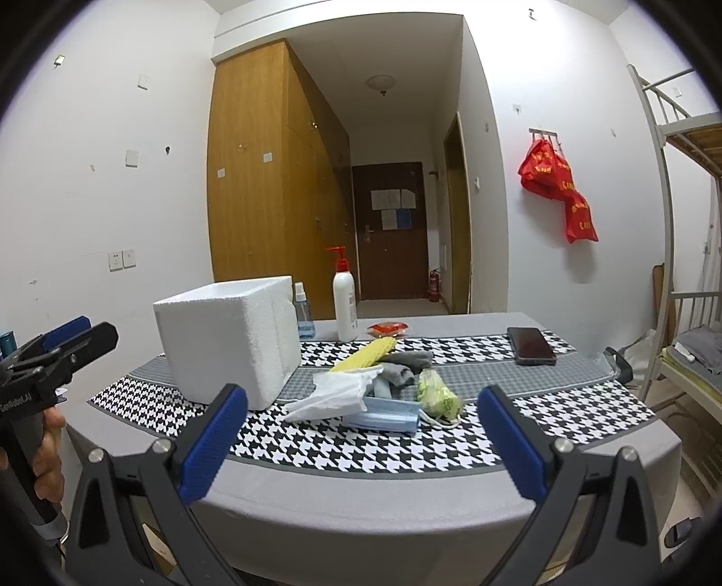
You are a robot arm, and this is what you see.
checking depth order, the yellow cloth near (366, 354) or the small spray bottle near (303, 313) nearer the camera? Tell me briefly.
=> The yellow cloth, by the look of it.
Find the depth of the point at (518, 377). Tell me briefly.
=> Looks like 369 mm.
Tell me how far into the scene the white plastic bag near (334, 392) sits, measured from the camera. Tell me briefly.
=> Depth: 298 mm.
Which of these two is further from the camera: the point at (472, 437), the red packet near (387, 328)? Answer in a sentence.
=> The red packet near (387, 328), it's more distant.
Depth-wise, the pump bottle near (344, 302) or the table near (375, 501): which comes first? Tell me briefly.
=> The table, by the look of it.
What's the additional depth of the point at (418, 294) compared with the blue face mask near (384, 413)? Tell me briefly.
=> Something like 3798 mm.
